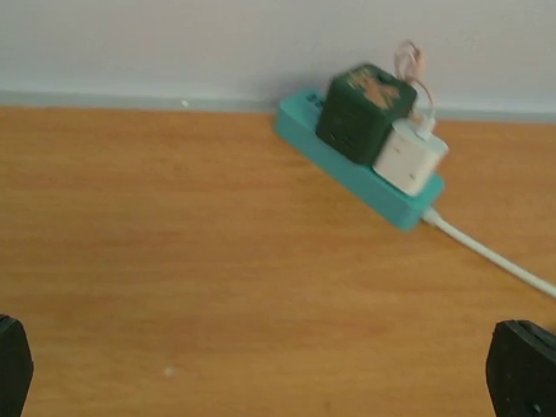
Based on the photo, which is closer to the gripper's fingertips: the turquoise socket strip or the white plug seen at (410, 154)?
(a) the white plug
(b) the turquoise socket strip
Answer: a
If the white plug seen at (410, 154) marks the destination, how far should the dark green cube plug seen at (366, 99) travel left/right, up/down and forward/back as the camera sees it?
(a) right 3.5 centimetres / down 4.1 centimetres / forward 0.4 centimetres
(b) right 3.5 centimetres / up 4.1 centimetres / forward 0.4 centimetres
(c) left 3.5 centimetres / up 4.1 centimetres / forward 0.4 centimetres
(d) left 3.5 centimetres / down 4.1 centimetres / forward 0.4 centimetres
Answer: a
